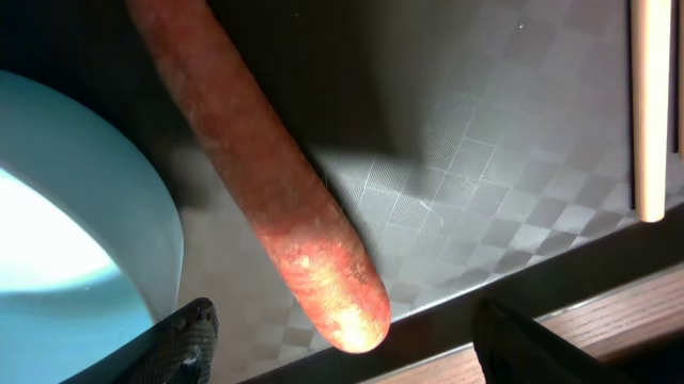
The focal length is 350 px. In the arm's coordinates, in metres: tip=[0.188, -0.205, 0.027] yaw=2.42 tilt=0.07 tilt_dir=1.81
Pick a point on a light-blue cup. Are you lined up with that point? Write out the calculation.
Light-blue cup: pixel (93, 257)
Going straight down, the gripper lands at: (339, 291)
Offset right in the picture: about -0.090 m
Offset up in the picture: about -0.008 m (measured in the arm's xy plane; from this camera angle, the point appears above the landing spot)
Picture right, in the arm's axes = (cos(yaw), sin(yaw)) = (cos(2.42), sin(2.42)) = (-0.751, 0.661)
Picture up, in the arm's axes = (-sin(yaw), cos(yaw)) = (-0.661, -0.751)
Move = offset right * picture right + offset up * picture up = -0.090 * (-0.751, 0.661) + (-0.008) * (-0.661, -0.751) = (0.073, -0.053) m
Goal = tip + move = (0.188, -0.205) + (0.073, -0.053) = (0.261, -0.258) m
Length of the move = sqrt(0.073^2 + (-0.053)^2) = 0.090 m
Lined up (within 0.02 m)? 0.090 >= 0.02, so no
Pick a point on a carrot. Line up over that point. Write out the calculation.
Carrot: pixel (305, 233)
Going straight down, the gripper lands at: (339, 291)
Offset right in the picture: about -0.009 m
Offset up in the picture: about 0.020 m
Picture right, in the arm's axes = (cos(yaw), sin(yaw)) = (cos(2.42), sin(2.42)) = (-0.751, 0.661)
Picture up, in the arm's axes = (-sin(yaw), cos(yaw)) = (-0.661, -0.751)
Move = offset right * picture right + offset up * picture up = -0.009 * (-0.751, 0.661) + 0.020 * (-0.661, -0.751) = (-0.006, -0.021) m
Goal = tip + move = (0.188, -0.205) + (-0.006, -0.021) = (0.182, -0.226) m
Length of the move = sqrt((-0.006)^2 + (-0.021)^2) = 0.022 m
Lined up before moving (within 0.02 m)? 0.022 >= 0.02, so no
